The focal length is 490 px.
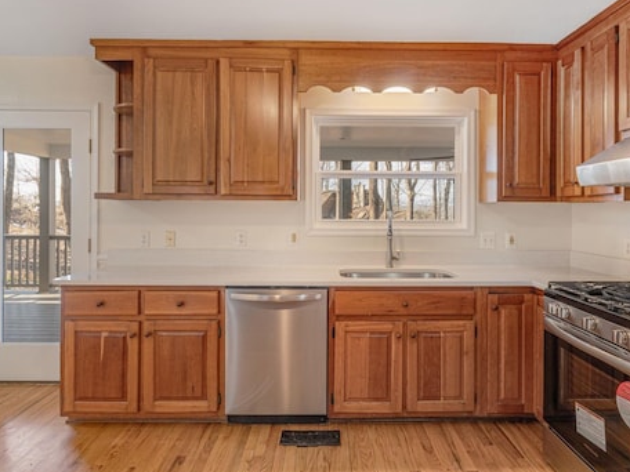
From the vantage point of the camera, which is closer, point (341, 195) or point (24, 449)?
point (24, 449)

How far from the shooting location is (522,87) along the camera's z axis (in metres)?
3.14

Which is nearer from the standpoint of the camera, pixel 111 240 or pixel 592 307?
pixel 592 307

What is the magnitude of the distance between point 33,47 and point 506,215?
3.48 m

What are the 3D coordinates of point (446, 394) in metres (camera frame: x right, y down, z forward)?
(0.77, 0.92, 2.91)

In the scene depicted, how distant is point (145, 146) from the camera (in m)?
3.15

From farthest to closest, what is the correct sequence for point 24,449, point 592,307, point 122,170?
point 122,170 > point 24,449 > point 592,307

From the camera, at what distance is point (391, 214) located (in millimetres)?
3482

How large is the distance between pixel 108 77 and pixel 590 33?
10.4 ft

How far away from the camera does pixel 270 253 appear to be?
3.50 meters

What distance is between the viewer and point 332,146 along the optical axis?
352 centimetres

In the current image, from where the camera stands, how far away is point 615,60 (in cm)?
252

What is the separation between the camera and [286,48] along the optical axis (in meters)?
3.12

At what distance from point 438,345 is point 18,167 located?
3173 millimetres

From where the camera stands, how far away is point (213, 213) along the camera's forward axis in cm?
350

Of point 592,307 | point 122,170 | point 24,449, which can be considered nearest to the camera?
point 592,307

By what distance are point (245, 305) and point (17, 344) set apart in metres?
1.95

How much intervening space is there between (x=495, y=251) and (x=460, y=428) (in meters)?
1.26

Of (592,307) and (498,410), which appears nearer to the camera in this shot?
(592,307)

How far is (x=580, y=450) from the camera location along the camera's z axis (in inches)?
85.4

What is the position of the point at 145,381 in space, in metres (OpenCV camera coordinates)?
(-0.98, 0.84, 2.93)

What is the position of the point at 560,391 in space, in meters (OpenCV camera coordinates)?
(1.16, 0.74, 2.35)

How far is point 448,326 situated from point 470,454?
2.21 feet
